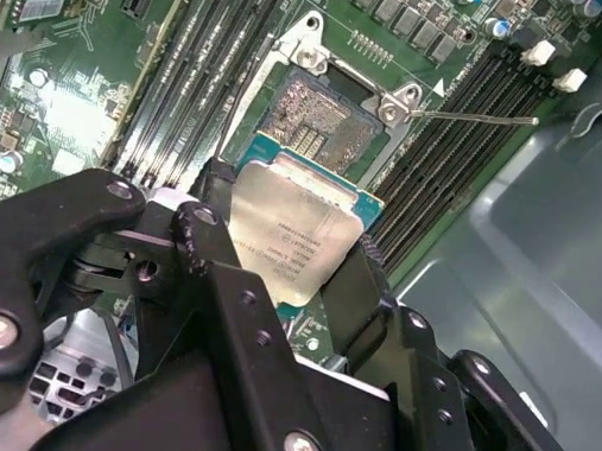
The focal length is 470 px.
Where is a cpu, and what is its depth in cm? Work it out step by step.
Location: (298, 233)
Edge pixels: (235, 178), (340, 264)
Apparent span = √((340 - 235)² + (264 - 178)²) = 136 px
Real span ≈ 4.4 cm
Distance from the camera = focal length · real span / apparent span = 470 · 4.4 / 136 = 15.2 cm
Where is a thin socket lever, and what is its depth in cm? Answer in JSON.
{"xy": [470, 118], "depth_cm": 22.0}
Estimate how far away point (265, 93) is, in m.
0.217
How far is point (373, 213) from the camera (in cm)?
14.7
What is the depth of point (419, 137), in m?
0.228
